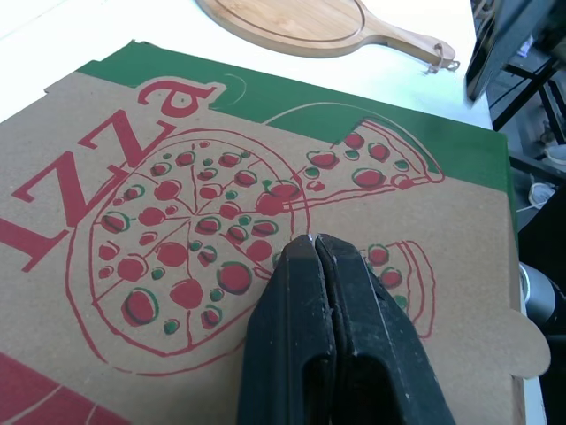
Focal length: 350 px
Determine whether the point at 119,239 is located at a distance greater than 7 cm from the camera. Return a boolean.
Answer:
True
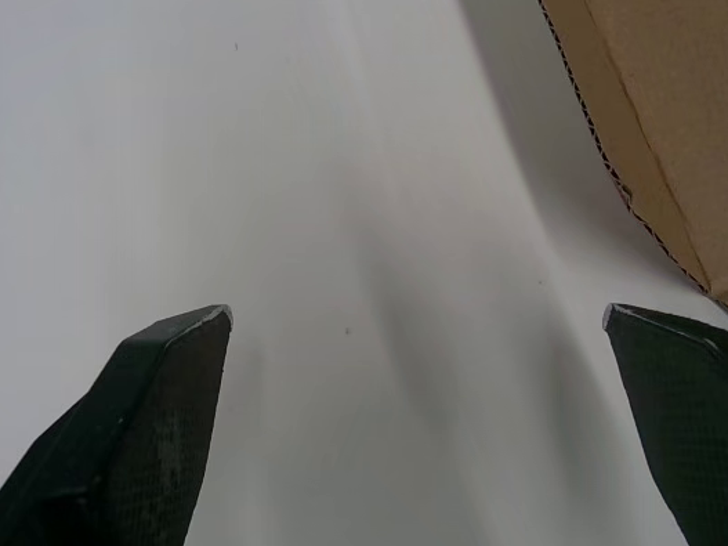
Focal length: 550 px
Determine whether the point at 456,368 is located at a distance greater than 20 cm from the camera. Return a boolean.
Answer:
False
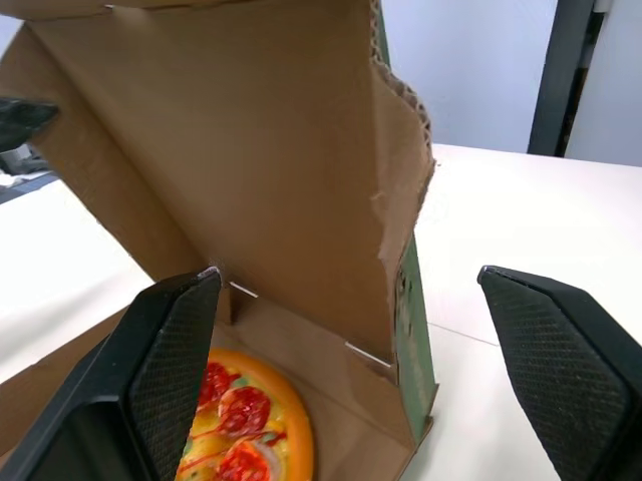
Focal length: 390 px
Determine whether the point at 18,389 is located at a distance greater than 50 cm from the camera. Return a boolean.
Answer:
False
